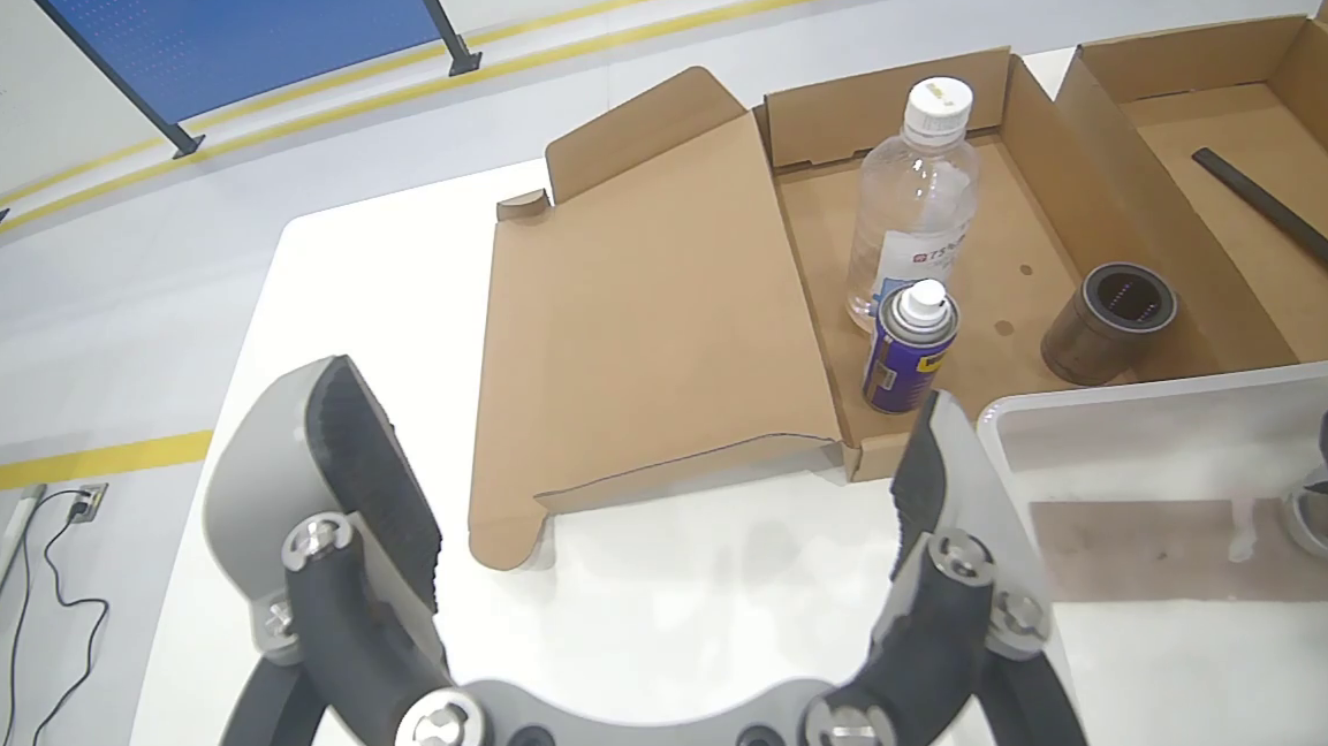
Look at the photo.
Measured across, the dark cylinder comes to 5.3 centimeters.
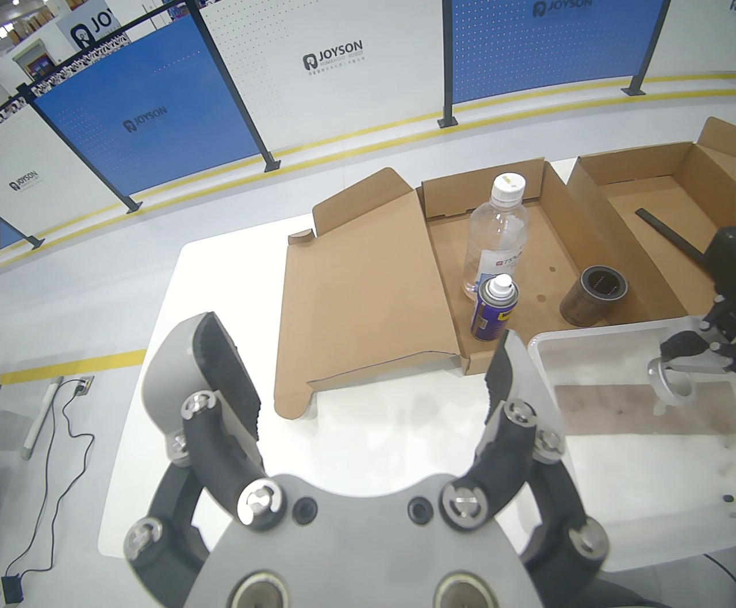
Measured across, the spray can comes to 3.9 centimeters.
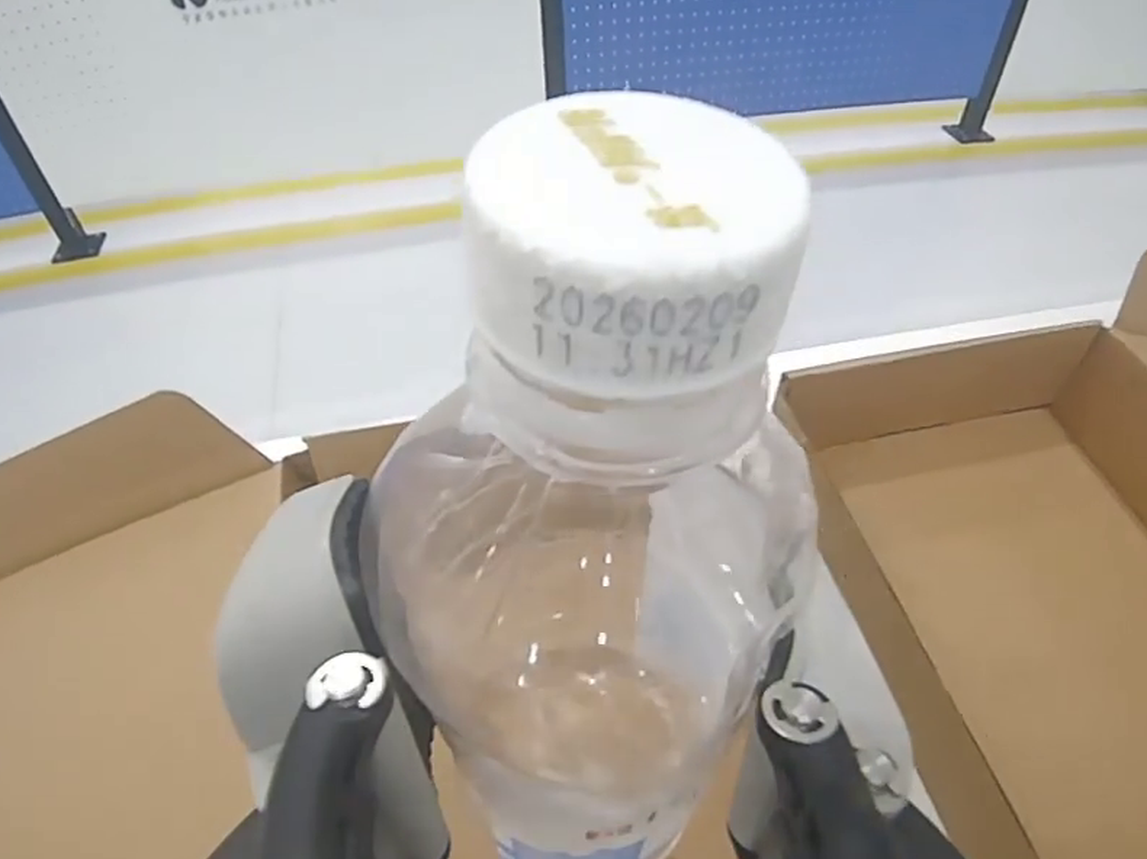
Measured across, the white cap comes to 3.4 centimeters.
